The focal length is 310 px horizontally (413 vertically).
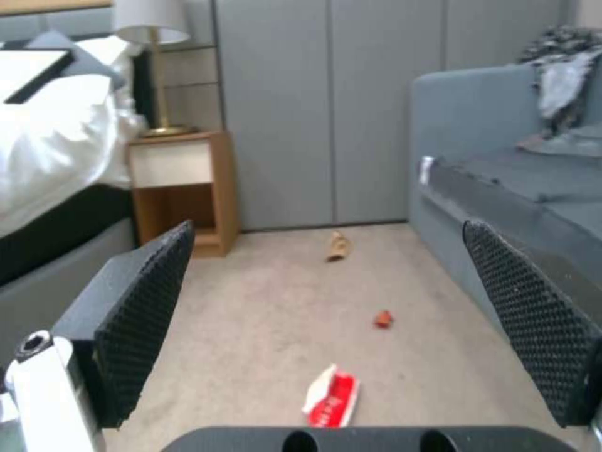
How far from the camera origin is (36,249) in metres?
0.893

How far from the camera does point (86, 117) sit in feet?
3.371

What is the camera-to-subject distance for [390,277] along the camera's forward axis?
1096mm

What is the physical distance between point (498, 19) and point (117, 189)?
1822 millimetres

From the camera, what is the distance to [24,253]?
2.830 feet

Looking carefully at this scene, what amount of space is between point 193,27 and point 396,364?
1422 millimetres

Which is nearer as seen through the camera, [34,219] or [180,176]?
[34,219]

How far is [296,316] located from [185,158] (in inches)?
29.04

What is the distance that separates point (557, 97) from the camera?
126.4 cm

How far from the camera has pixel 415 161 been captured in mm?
1440

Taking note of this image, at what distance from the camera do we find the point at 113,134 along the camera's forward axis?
1100 mm

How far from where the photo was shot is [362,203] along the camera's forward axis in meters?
1.647

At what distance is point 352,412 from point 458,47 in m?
1.433

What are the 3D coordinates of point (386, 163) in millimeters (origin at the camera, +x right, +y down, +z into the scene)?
(450, -243, 1597)

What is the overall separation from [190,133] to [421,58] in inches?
45.14

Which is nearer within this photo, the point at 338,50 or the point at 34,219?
the point at 34,219

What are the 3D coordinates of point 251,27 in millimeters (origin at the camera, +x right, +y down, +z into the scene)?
(-238, -718, 1469)

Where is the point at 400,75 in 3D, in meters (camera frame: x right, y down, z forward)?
(0.493, -0.557, 1.500)

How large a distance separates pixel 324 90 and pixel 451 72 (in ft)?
1.957

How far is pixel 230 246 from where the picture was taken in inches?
58.77

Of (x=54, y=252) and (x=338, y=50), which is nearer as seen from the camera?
(x=54, y=252)
